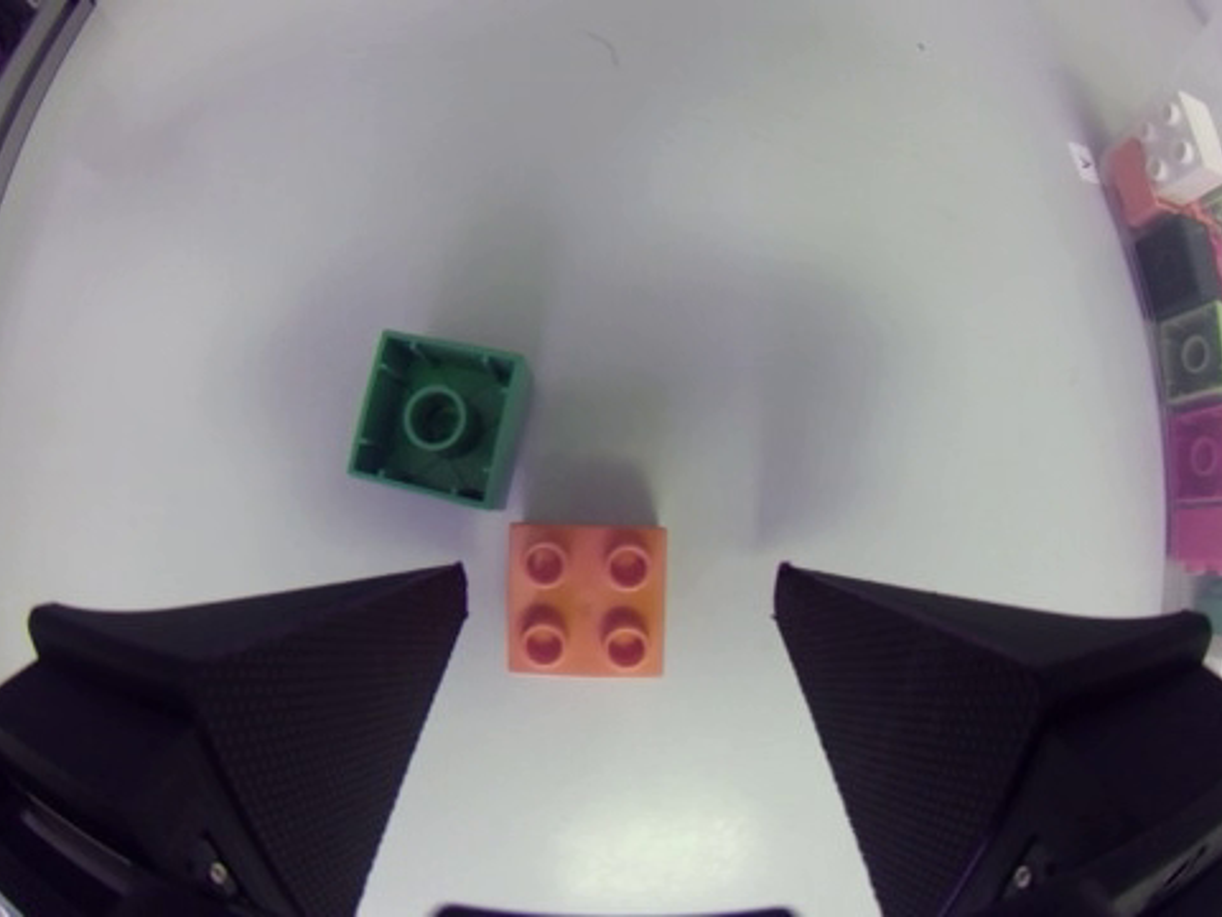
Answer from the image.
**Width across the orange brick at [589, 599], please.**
It's about 3.1 cm across.

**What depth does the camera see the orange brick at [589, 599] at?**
About 11.1 cm from the camera.

